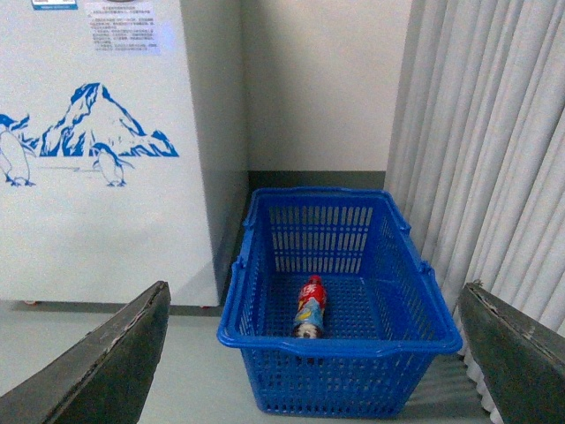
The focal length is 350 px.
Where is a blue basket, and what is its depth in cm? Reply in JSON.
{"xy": [387, 320], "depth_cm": 74.5}
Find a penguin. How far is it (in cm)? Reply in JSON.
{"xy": [14, 165], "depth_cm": 57.3}
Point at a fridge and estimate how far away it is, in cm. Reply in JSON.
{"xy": [124, 147], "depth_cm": 55.8}
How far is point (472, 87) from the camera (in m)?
0.591
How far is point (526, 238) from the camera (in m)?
0.479
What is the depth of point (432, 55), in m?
0.763
